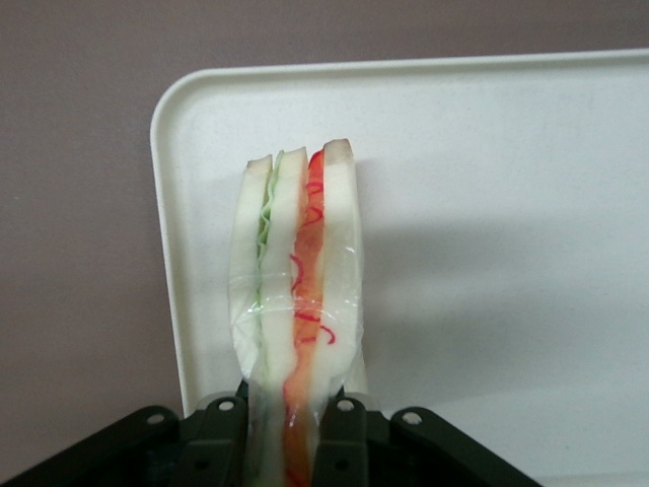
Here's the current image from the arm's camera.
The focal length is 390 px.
Compute the depth of the point at (x=335, y=397) in camera coordinates. [inches] -> Approximately 5.0 inches.
What's the camera's distance to the point at (x=609, y=451) (inches)? -> Maybe 9.7 inches.
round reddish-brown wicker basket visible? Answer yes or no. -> no
please estimate depth for the sandwich at pixel (x=297, y=294)
[inches] -> Roughly 5.0 inches from the viewpoint.
